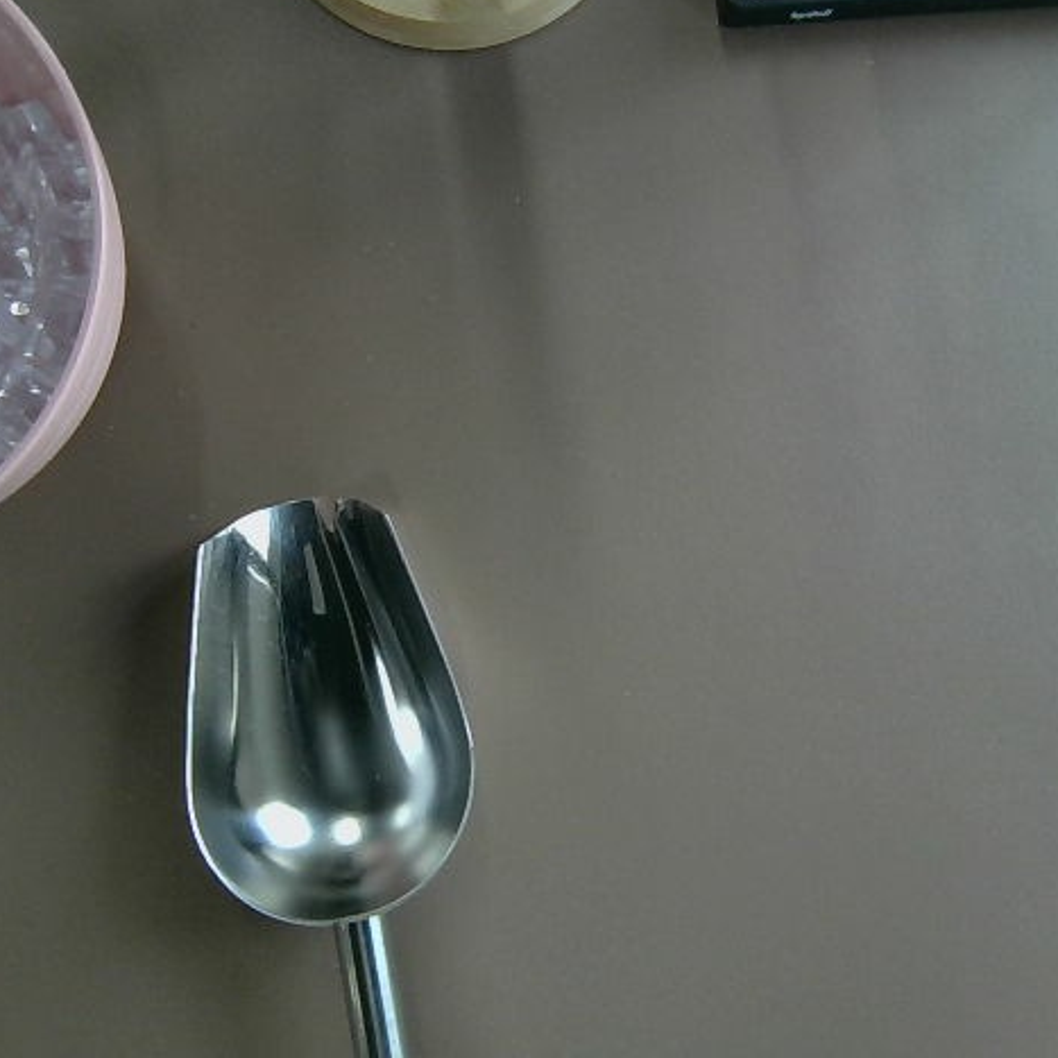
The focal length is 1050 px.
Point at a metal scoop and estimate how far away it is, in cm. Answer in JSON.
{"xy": [331, 753], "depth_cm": 37.1}
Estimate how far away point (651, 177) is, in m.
0.406
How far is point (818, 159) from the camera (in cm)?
40.9
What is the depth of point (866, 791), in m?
0.402
